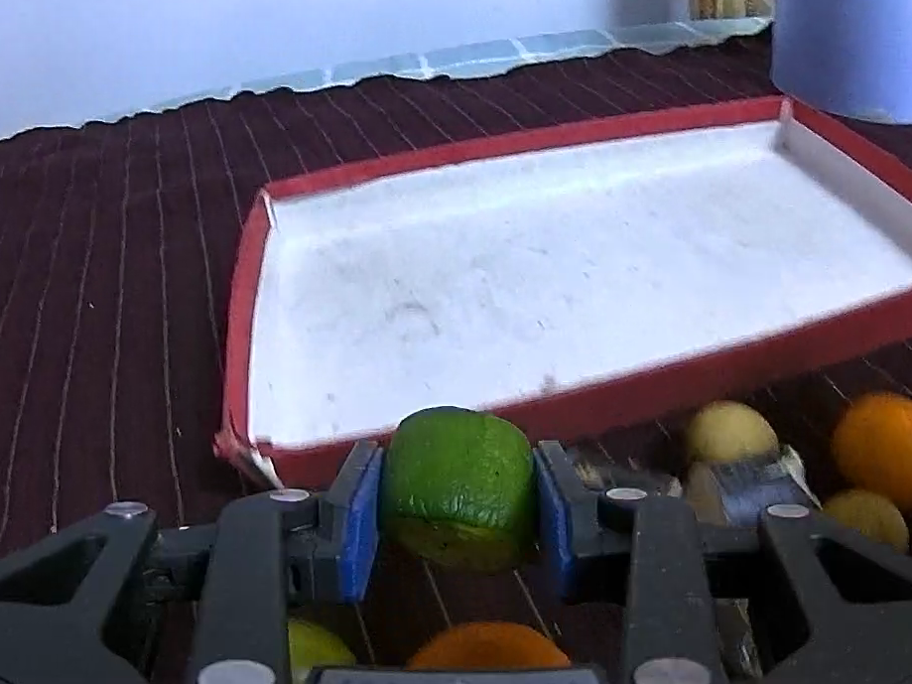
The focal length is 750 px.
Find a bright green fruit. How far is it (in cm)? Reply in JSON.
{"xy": [459, 488], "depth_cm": 13.1}
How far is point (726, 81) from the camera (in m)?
0.55
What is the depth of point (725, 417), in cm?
22.6
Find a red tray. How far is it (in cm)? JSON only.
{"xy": [663, 402], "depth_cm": 24.9}
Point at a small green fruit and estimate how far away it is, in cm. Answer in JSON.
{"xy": [316, 645], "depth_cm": 17.1}
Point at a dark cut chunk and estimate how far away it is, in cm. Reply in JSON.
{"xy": [752, 483], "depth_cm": 19.2}
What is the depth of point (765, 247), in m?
0.34
